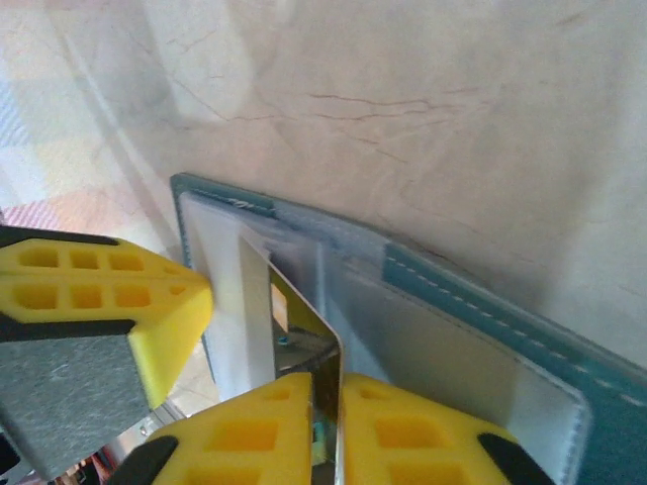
The gap from the gripper tips to the card holder @ column 485, row 293 is around 0.043m.
